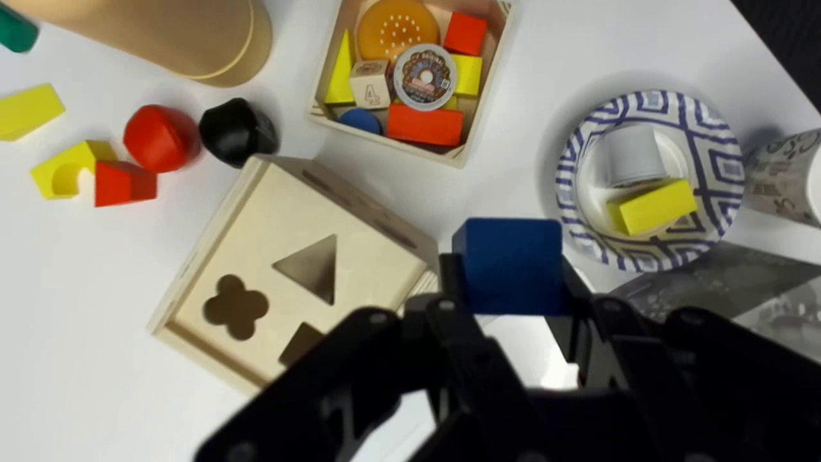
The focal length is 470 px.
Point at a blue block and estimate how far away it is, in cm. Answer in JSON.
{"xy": [508, 249], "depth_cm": 14.6}
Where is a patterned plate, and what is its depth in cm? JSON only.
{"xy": [688, 124], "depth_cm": 39.0}
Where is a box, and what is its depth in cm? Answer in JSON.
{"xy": [449, 156], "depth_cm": 36.6}
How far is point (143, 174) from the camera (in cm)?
41.9
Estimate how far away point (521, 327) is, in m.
0.446
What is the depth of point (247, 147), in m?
0.390
